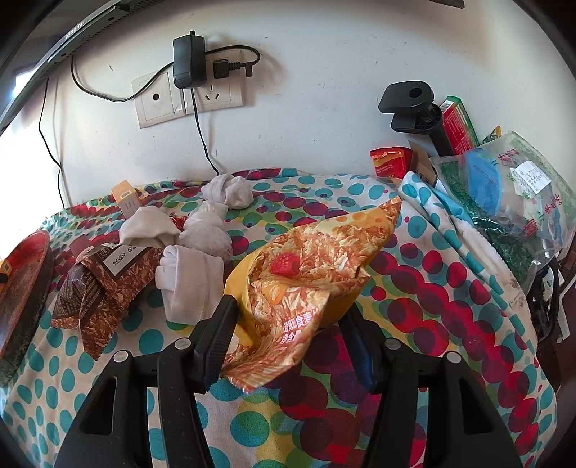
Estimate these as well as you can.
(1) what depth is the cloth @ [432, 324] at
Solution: 137 millimeters
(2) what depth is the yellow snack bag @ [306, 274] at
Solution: 92 millimeters
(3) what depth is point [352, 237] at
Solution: 86 millimeters
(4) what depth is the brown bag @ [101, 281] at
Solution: 118 millimeters
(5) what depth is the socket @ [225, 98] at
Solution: 257 millimeters
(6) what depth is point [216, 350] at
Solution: 72 millimeters
